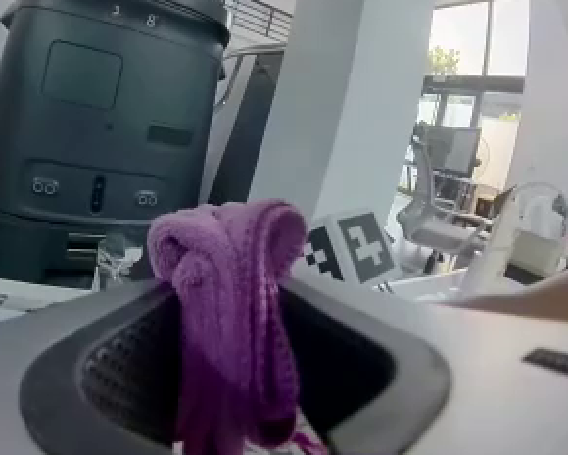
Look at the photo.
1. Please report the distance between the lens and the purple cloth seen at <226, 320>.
Somewhere near 3.8 in.
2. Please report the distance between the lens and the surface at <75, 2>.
Somewhere near 14.6 in.
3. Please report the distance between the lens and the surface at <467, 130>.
Somewhere near 100.2 in.
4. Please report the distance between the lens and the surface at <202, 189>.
Somewhere near 41.6 in.
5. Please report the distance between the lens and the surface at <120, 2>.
Somewhere near 16.3 in.
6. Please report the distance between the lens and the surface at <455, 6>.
Somewhere near 176.8 in.
